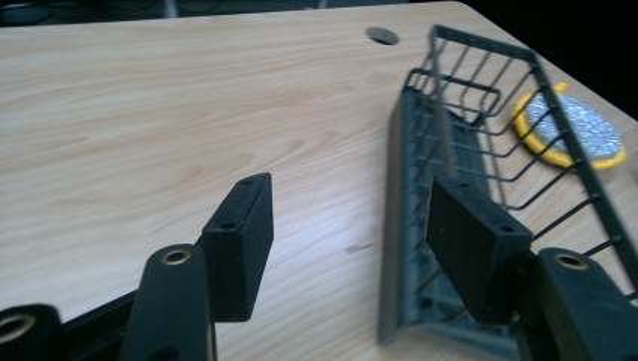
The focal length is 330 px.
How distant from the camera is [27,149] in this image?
0.800 feet

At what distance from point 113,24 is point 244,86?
172mm

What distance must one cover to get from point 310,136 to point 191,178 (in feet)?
0.378

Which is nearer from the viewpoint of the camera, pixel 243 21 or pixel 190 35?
pixel 190 35

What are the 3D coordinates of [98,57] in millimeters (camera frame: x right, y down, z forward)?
(-218, -122, 322)

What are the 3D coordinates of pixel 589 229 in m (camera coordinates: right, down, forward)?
(0.255, 0.047, 0.303)

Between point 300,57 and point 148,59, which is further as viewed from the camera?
point 300,57

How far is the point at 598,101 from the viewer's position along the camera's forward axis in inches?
18.10

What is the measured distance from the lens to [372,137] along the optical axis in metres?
0.327

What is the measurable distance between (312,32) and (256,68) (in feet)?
0.392

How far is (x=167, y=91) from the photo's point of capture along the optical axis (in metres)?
0.311

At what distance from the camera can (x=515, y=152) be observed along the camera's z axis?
1.150 ft

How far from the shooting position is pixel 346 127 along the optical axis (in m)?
0.329

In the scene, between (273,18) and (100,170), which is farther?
(273,18)

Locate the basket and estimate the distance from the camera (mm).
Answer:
(482, 151), 305 mm

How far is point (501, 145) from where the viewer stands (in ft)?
1.164

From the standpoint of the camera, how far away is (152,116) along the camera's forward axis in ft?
0.945

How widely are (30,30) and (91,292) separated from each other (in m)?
0.298
